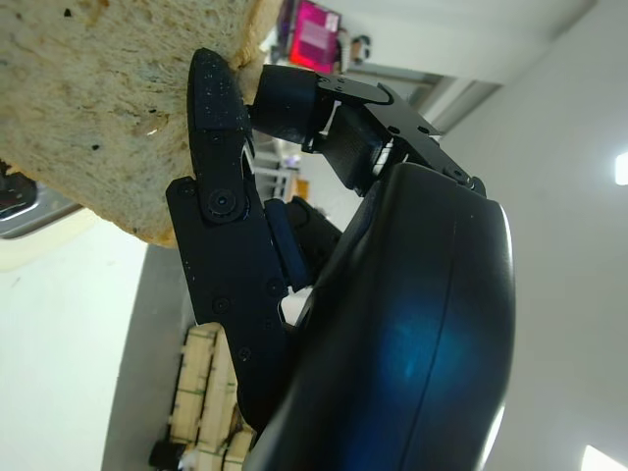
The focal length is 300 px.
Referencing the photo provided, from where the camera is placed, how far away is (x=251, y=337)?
71 millimetres

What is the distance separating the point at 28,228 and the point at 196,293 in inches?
5.13

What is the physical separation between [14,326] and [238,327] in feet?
1.32

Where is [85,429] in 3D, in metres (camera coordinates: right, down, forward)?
(-0.363, 0.326, 0.478)

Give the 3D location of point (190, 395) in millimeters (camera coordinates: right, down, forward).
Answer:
(-1046, 1491, 2683)

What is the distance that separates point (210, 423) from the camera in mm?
2623

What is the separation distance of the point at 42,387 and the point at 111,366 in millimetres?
155

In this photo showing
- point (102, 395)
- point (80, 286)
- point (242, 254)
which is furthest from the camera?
point (102, 395)

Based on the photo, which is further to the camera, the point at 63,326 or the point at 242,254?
the point at 63,326

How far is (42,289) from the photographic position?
351mm

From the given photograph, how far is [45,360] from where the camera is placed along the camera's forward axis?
37.3 cm

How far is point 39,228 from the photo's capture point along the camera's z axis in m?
0.15

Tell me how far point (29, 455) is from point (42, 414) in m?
0.06

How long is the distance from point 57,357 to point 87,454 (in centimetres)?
23.8

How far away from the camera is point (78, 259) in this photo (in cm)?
39.9

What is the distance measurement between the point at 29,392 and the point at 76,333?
8.7 centimetres

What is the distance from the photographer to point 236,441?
264.2 centimetres

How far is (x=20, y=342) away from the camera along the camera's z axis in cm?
32.9

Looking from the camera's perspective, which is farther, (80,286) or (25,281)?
(80,286)

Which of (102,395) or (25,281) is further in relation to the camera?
(102,395)

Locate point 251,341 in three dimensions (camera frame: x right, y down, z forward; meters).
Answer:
(-0.013, 0.026, 0.071)

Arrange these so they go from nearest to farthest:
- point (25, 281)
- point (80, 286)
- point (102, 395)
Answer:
point (25, 281) < point (80, 286) < point (102, 395)

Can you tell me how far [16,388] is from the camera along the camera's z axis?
0.33 metres
